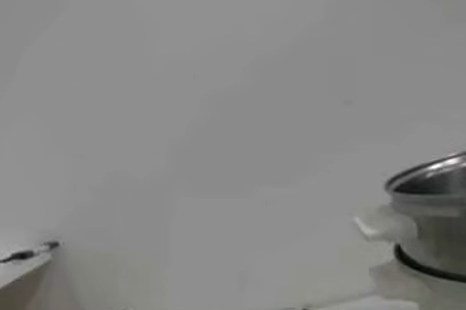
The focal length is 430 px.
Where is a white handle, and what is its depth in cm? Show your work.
Pixel: (383, 225)
Opposite edges: (356, 223), (415, 223)
Apparent size = 415 − 356 = 59 px
True size ≈ 5.6 cm
Distance from the camera = focal length × true size / apparent size = 430 × 5.6 / 59 = 40.8 cm
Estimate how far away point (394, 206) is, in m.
0.417
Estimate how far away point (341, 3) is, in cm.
66.3
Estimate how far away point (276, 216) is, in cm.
73.1
